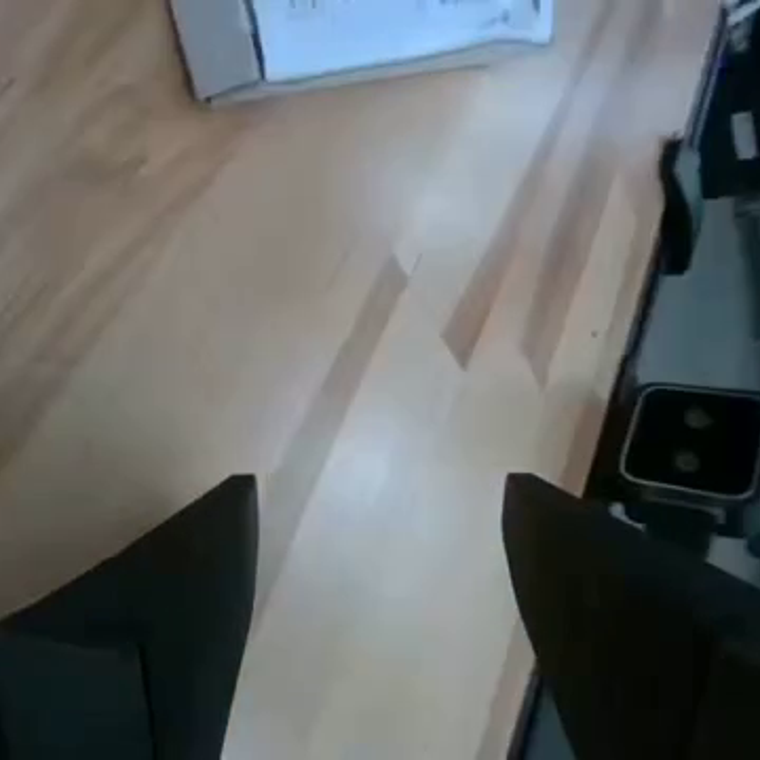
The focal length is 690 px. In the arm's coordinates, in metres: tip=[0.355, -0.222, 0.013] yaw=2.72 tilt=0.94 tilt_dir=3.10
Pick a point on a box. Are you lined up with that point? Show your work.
Box: at (364, 43)
Spot straight below the gripper: (267, 488)
Error right in the image ≈ 0.006 m
Error up in the image ≈ 0.079 m
Image right, in the arm's axes = (cos(yaw), sin(yaw)) = (cos(2.72), sin(2.72)) = (-0.912, 0.409)
Image up, in the arm's axes = (-sin(yaw), cos(yaw)) = (-0.409, -0.912)
Move = error right · image right + error up · image up = 0.006 · (-0.912, 0.409) + 0.079 · (-0.409, -0.912) = (-0.038, -0.070) m
Goal = tip + move = (0.355, -0.222) + (-0.038, -0.070) = (0.317, -0.292) m
Length of the move = √((-0.038)² + (-0.070)²) = 0.080 m
Lined up (within 0.02 m)? 0.080 ≥ 0.02, so no
